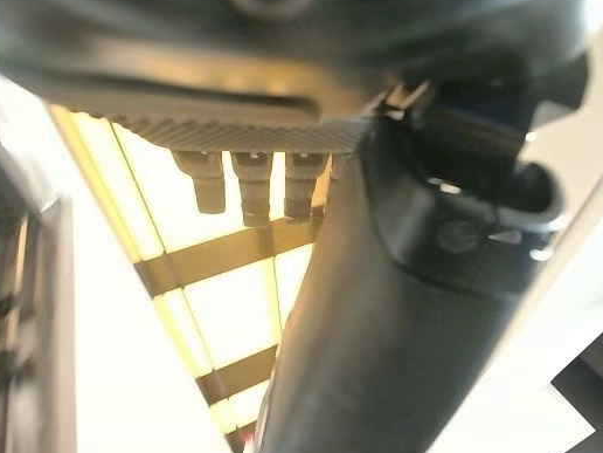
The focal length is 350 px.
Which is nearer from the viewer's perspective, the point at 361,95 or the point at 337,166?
the point at 361,95

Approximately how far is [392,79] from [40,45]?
56 millimetres

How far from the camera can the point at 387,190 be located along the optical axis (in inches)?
2.36

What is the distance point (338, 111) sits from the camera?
0.069 m

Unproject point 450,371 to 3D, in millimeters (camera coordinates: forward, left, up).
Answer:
(66, -28, -28)

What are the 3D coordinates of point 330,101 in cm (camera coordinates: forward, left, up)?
(6.7, -0.5, 2.3)

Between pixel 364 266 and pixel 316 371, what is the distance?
0.029 metres

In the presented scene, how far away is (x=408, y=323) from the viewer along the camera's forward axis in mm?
63

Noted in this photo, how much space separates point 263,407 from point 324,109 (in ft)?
0.276

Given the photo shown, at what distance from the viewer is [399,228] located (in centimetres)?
5.8

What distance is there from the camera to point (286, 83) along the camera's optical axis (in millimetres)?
64

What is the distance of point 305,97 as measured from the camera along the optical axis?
0.217 feet

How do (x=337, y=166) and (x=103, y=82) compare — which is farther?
(x=337, y=166)

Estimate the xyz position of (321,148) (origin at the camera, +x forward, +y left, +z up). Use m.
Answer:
(0.085, -0.005, 0.018)

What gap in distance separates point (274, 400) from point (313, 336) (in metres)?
0.030

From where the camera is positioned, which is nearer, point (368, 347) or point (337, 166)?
point (368, 347)

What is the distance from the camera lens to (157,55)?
59mm

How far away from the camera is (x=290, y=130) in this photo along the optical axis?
7.7 cm

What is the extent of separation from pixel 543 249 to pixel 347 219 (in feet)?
0.107

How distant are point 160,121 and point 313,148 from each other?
0.033 metres

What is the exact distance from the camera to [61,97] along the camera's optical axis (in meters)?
0.066
